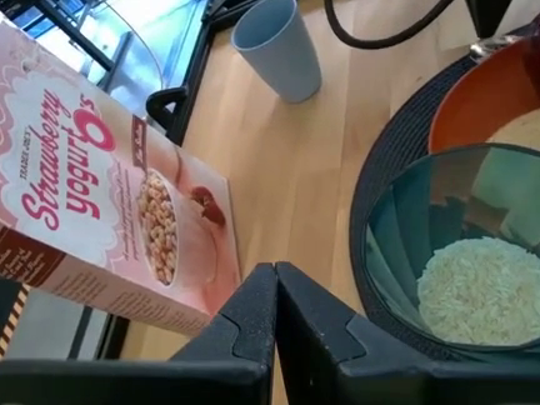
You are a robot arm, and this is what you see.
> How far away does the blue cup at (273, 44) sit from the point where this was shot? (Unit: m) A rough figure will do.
0.41 metres.
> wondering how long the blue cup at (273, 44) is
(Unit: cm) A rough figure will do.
12 centimetres.
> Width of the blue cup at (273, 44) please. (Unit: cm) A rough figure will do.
7 centimetres.
